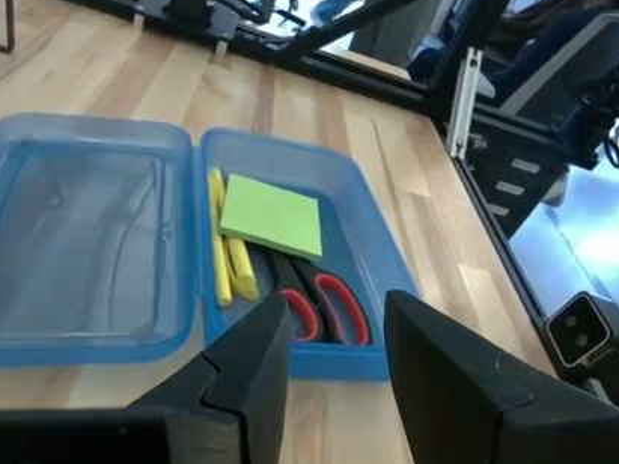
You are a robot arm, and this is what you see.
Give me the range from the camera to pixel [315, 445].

25.3 cm

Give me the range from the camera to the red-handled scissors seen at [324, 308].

31.8 cm

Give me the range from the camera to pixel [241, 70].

60.5 cm

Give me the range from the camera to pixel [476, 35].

64.2 cm

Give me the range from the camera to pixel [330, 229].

40.0 cm

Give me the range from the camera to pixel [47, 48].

47.6 cm

